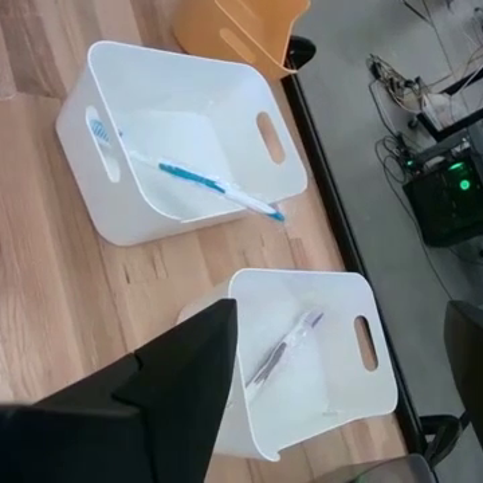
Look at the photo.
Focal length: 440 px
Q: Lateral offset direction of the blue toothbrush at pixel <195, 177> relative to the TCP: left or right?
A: left
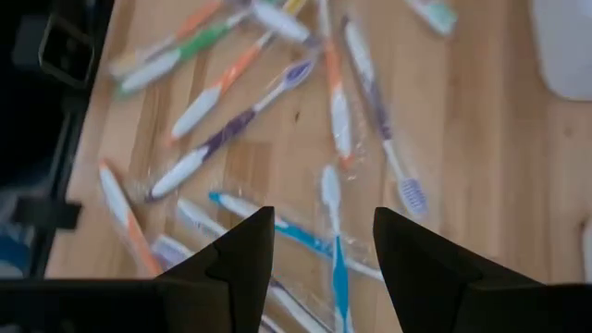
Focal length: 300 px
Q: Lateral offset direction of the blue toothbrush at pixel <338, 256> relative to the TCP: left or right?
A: right
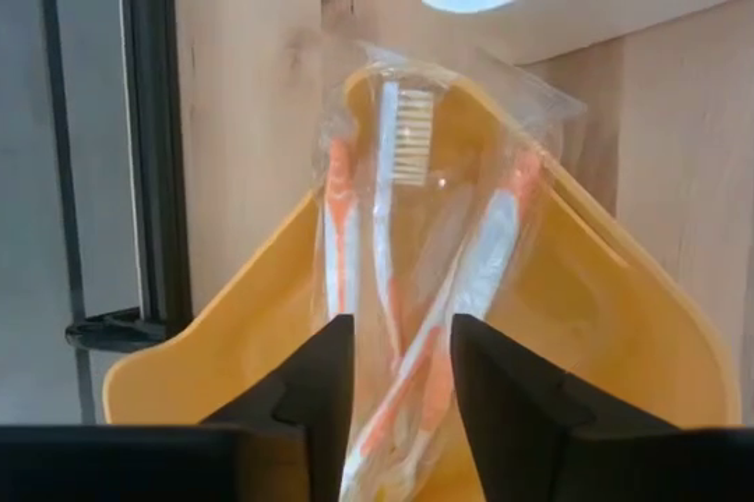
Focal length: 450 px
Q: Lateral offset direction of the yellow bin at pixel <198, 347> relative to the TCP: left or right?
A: left
